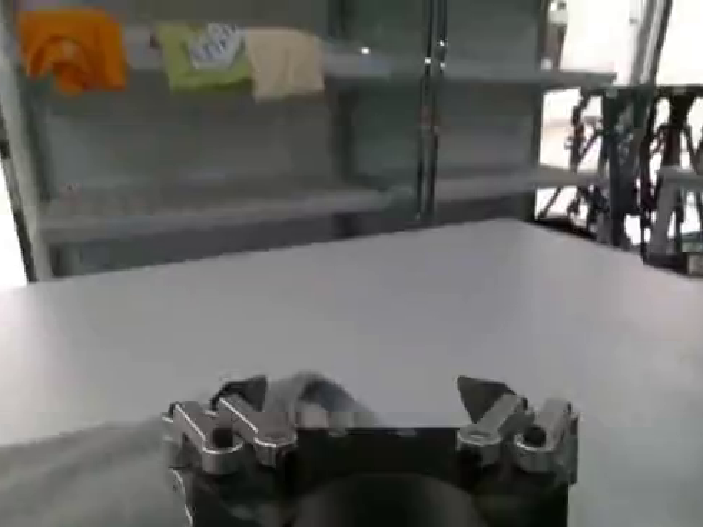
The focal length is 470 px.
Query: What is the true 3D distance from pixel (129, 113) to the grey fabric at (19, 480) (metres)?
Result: 1.300 m
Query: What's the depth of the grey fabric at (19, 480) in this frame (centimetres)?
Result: 25.3 cm
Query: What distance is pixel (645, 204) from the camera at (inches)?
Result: 84.3 in
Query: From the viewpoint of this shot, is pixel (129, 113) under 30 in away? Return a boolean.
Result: false
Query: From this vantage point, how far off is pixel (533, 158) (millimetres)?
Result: 2168 mm
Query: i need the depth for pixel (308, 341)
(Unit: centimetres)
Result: 42.9 cm
